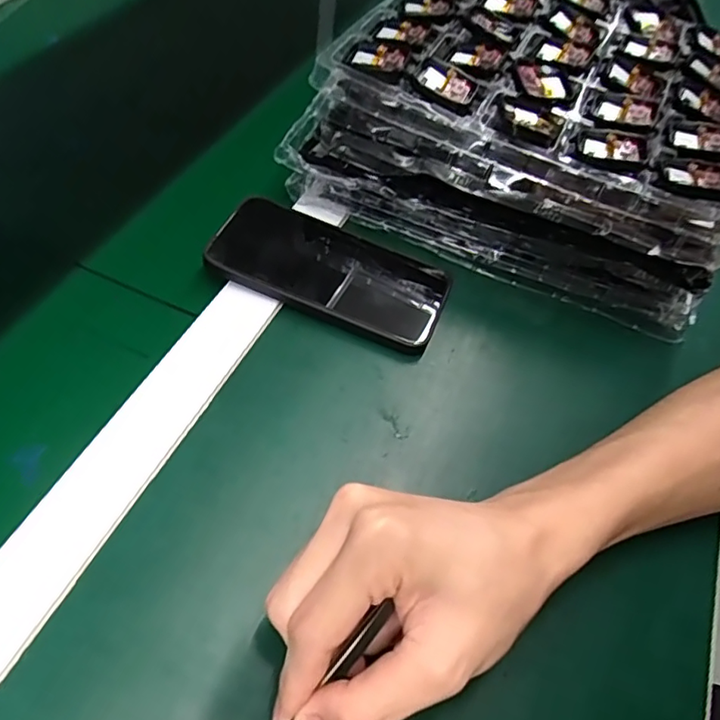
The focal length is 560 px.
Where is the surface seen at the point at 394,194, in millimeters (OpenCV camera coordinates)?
(24, -117, 412)

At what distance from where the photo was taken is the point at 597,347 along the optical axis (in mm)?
406

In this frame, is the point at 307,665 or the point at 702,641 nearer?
the point at 307,665

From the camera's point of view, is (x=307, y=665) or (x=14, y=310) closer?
(x=307, y=665)

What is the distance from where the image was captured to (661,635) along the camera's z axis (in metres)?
0.287

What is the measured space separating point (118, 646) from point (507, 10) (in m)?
0.517

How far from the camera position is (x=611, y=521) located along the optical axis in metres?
0.260

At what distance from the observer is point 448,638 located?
21.4 cm

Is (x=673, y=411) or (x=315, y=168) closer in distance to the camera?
(x=673, y=411)

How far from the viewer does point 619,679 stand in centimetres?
26.9

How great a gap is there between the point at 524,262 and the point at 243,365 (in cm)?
21.0

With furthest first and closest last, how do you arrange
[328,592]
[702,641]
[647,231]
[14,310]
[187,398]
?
[14,310] > [187,398] > [647,231] > [702,641] > [328,592]

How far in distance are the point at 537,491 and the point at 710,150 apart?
0.273 meters

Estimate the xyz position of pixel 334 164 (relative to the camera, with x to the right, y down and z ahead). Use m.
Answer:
(-0.019, -0.138, 0.411)

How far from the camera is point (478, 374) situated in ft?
1.219

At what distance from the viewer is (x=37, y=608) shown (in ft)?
1.120

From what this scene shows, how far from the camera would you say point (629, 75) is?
1.409 ft

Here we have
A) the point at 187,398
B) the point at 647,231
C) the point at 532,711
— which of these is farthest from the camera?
the point at 187,398

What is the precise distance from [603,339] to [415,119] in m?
0.201

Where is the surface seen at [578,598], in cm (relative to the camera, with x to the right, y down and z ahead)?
(11.3, 12.4, 29.0)

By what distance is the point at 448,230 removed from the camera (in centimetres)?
41.4

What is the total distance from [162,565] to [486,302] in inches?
11.04

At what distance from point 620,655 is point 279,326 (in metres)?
0.267
